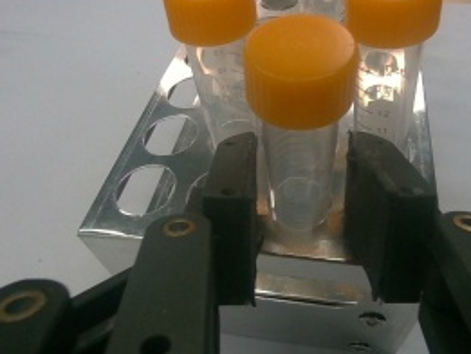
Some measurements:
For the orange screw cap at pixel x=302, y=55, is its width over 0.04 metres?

no

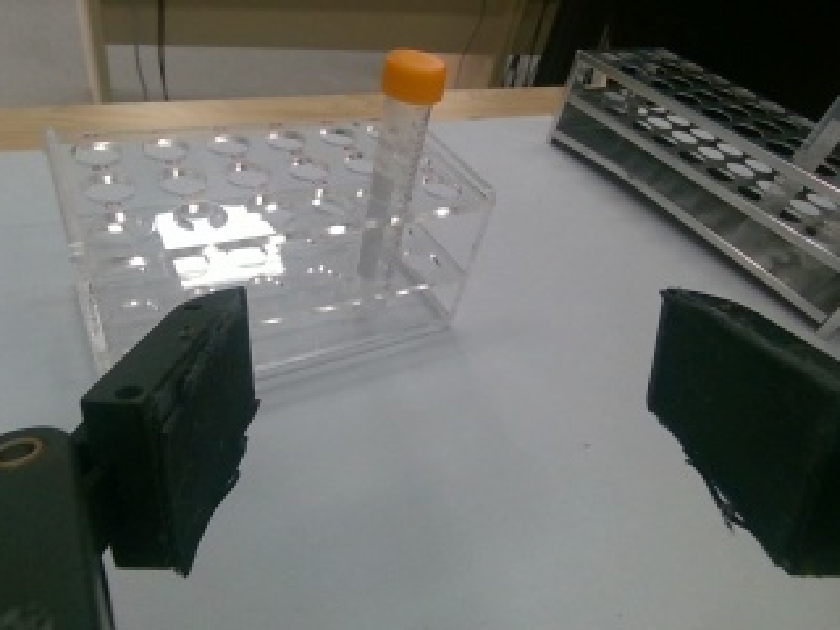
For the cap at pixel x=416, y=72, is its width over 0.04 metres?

no

